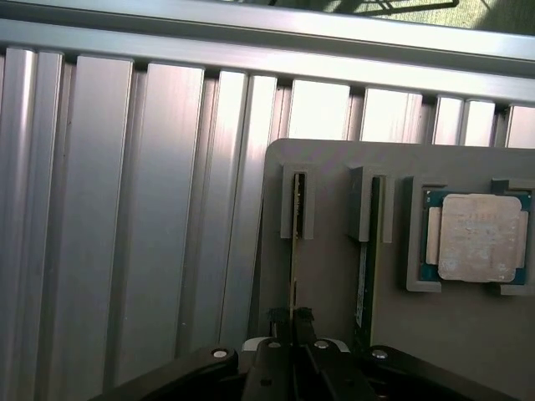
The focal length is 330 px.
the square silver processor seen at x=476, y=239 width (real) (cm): 4.3
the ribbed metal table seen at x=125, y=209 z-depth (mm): 183
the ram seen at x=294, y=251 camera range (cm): 15.8
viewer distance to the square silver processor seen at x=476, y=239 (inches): 6.3
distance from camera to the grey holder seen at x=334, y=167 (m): 0.173
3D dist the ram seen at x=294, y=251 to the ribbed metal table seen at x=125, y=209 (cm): 9.7
